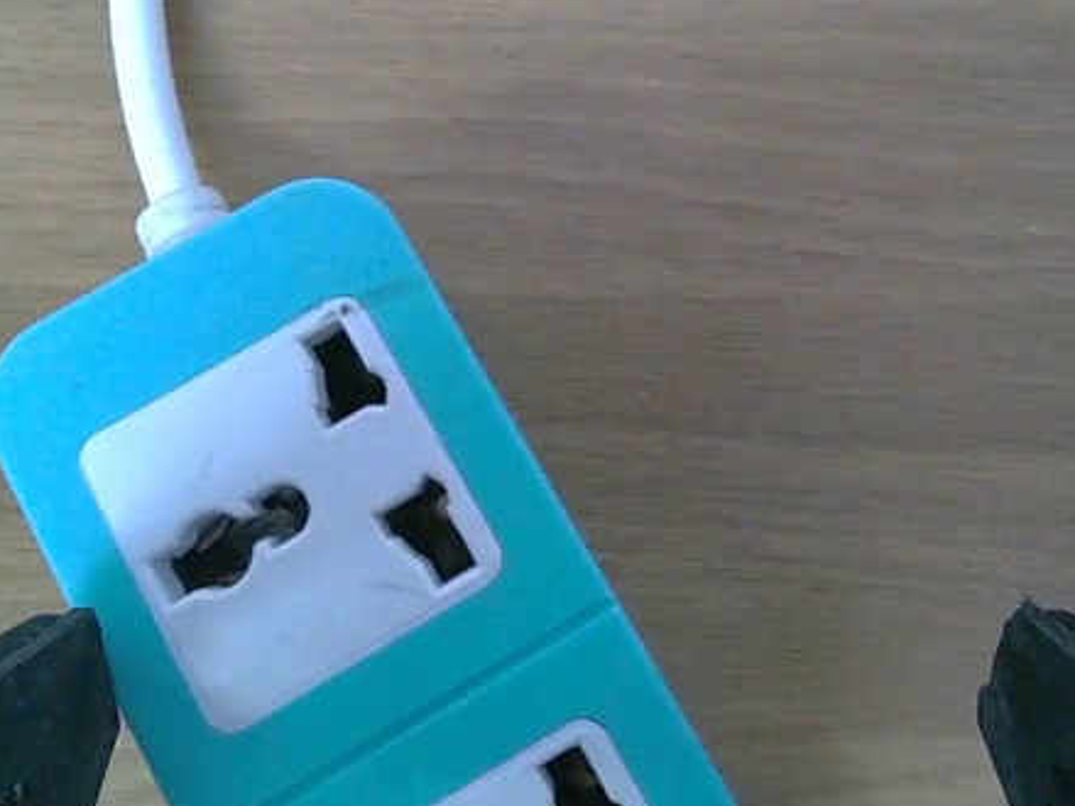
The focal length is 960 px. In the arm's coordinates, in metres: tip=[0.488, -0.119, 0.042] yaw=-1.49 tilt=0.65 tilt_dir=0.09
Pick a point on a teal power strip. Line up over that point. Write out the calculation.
Teal power strip: at (358, 768)
Going straight down, the gripper lands at: (554, 666)
Gap right in the picture ≈ -0.020 m
Gap up in the picture ≈ -0.009 m
Picture right, in the arm's axes = (cos(yaw), sin(yaw)) = (cos(-1.49), sin(-1.49)) = (0.081, -0.997)
Picture up, in the arm's axes = (-sin(yaw), cos(yaw)) = (0.997, 0.081)
Move = gap right × picture right + gap up × picture up = -0.020 × (0.081, -0.997) + (-0.009) × (0.997, 0.081) = (-0.011, 0.019) m
New position = tip + move = (0.488, -0.119) + (-0.011, 0.019) = (0.477, -0.100) m
Distance to move = √((-0.011)² + 0.019²) = 0.022 m
Already lined up (within 0.02 m)? 0.022 ≥ 0.02, so no
